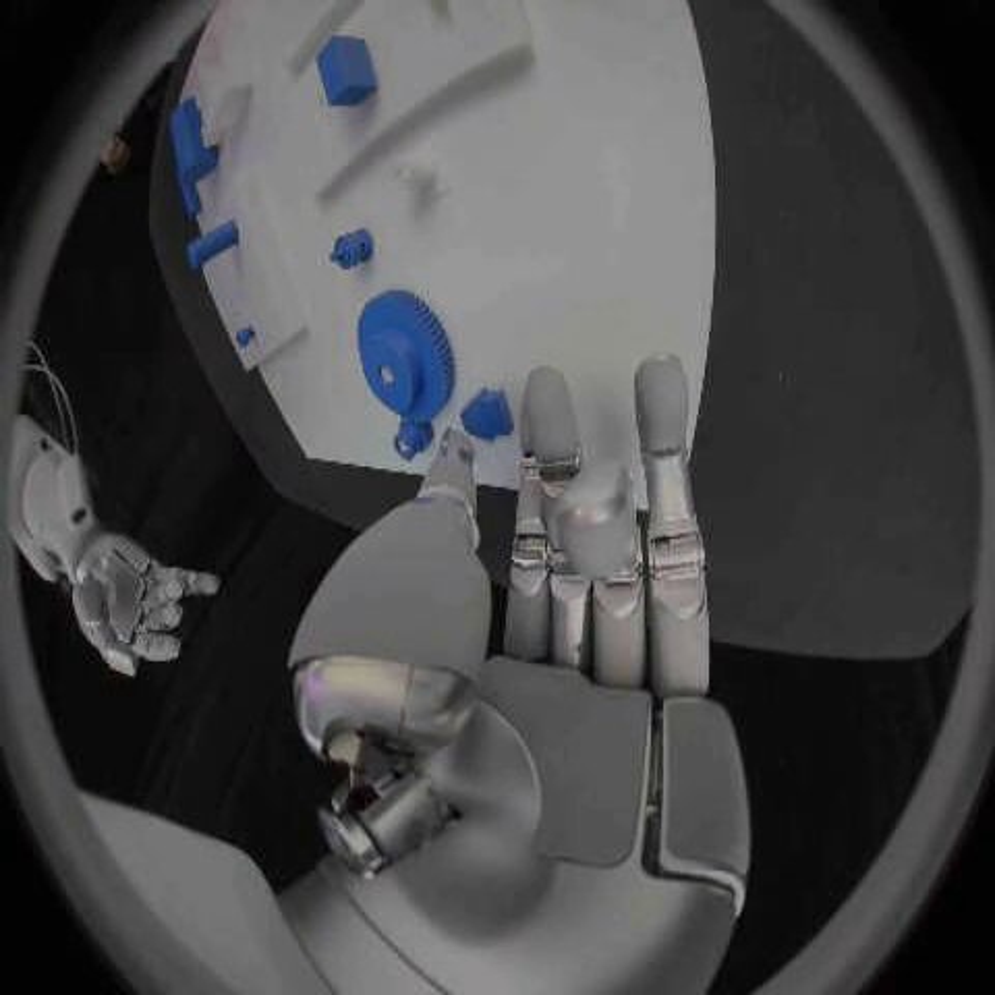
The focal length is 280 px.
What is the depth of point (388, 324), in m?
0.12
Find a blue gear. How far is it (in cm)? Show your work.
Location: (405, 363)
Endpoints: (381, 295), (432, 423)
Size in pixels = sqrt((432 - 381)^2 + (423 - 295)^2) = 138 px
Real size: about 6.4 cm
Depth = focal length * real size / size in pixels = 280 * 6.4 / 138 = 13.0 cm
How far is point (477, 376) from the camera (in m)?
0.14
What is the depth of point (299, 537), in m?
1.03
